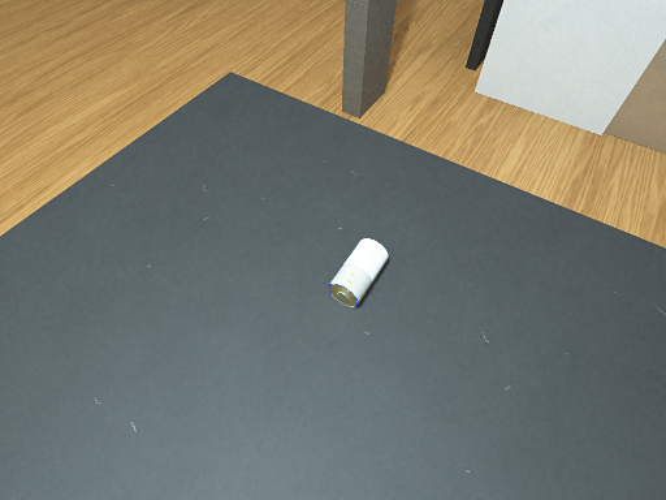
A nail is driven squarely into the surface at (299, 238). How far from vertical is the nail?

0 deg

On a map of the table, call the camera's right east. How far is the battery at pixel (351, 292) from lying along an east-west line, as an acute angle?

59 deg

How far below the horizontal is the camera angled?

54 deg

